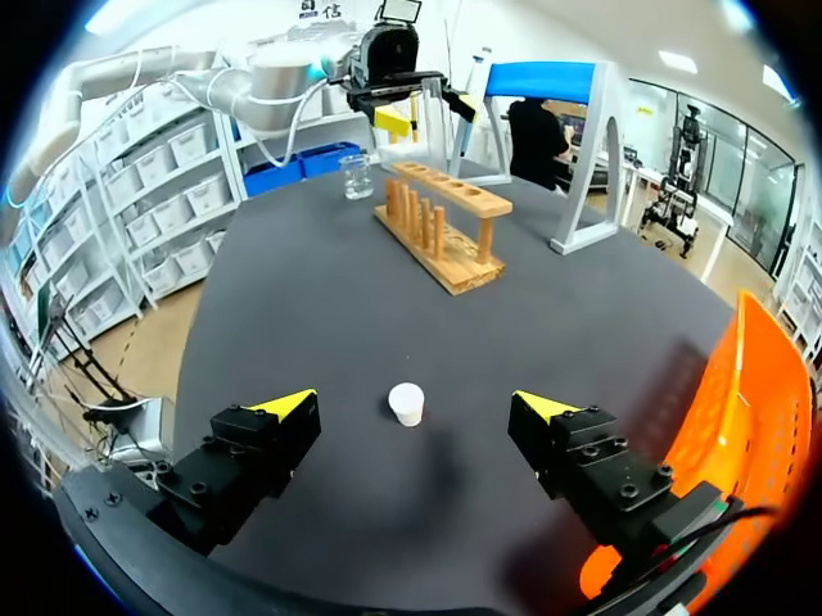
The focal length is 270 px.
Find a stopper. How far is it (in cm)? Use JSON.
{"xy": [407, 404], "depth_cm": 15.3}
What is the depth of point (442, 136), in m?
0.261
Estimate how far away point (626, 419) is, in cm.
14.3
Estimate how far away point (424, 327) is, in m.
0.236
